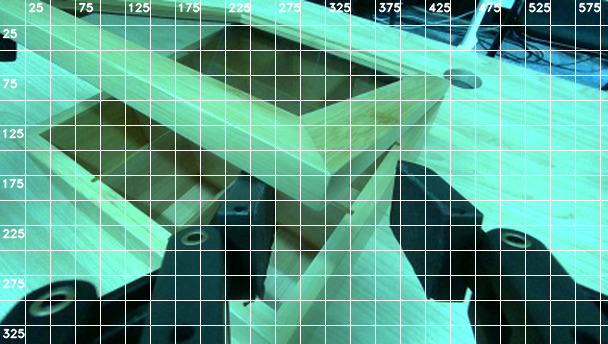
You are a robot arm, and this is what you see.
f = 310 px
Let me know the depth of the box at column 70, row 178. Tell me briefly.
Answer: Roughly 18.9cm.
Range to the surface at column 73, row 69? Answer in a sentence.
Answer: It's roughly 13.8cm from the lens.
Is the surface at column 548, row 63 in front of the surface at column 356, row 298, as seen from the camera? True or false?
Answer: False.
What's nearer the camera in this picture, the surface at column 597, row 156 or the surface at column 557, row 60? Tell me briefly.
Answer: the surface at column 597, row 156
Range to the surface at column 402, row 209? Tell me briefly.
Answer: About 9.4cm from the camera.
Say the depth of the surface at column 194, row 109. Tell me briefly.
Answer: About 9.3cm.
